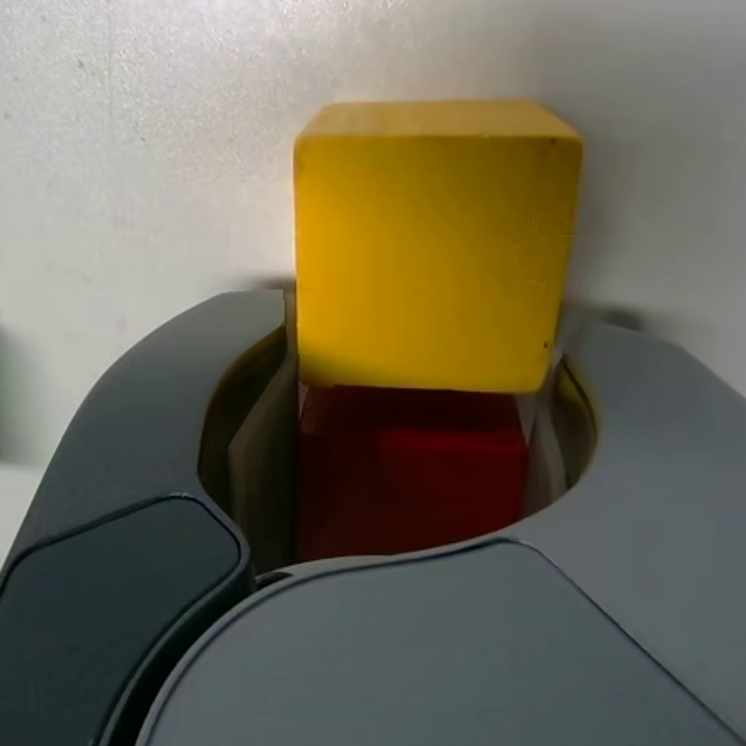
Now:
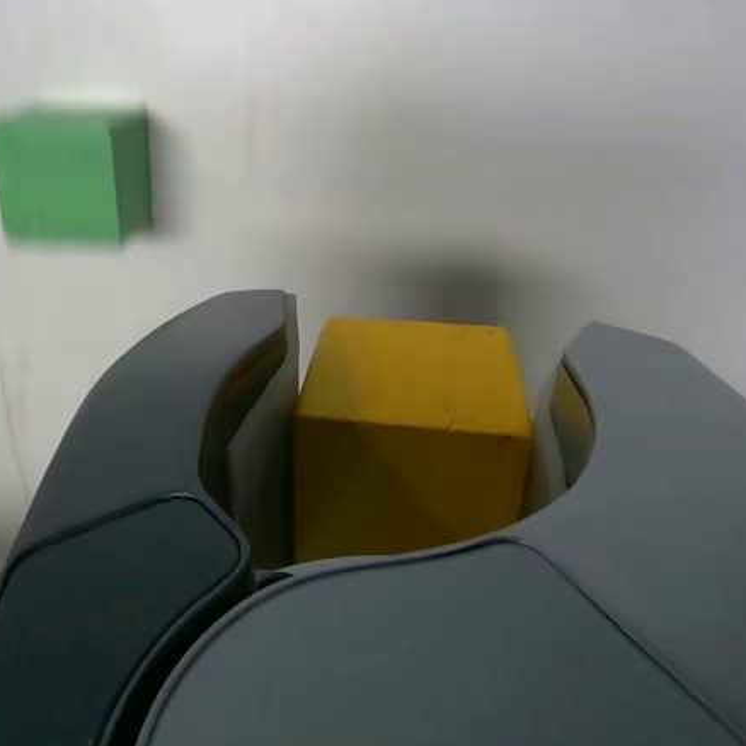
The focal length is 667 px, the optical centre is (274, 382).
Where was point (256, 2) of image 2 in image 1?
[118, 192]
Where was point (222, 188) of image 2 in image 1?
hidden
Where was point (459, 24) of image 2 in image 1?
hidden
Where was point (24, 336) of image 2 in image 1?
out of view
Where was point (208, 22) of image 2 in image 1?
[52, 212]
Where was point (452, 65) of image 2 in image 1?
hidden
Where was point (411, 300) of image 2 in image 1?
hidden
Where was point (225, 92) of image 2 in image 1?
[82, 302]
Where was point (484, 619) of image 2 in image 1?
on the gripper
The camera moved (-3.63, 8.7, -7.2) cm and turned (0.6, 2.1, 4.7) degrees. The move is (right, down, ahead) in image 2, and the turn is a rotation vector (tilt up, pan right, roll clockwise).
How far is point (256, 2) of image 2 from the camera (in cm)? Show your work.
In image 1: (118, 192)
Lens distortion: small
Without the rotation = (118, 192) rotated by (-0.6, -2.1, -4.7) degrees = (78, 212)
Disparity in y = 212 - 2 = 210 px
Pixels from centre = 212 - 382 = -170 px
Depth = (focal length * move down - pixels from centre * move ahead) / disparity = (667 * 8.7 - (-170) * (-7.2)) / 210 = (5802.9 - 1224) / 210 = 4578.9 / 210 = 21.8 cm
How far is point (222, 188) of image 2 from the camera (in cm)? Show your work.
In image 1: hidden, so can't triangulate
Estimated depth ~ 24.6 cm
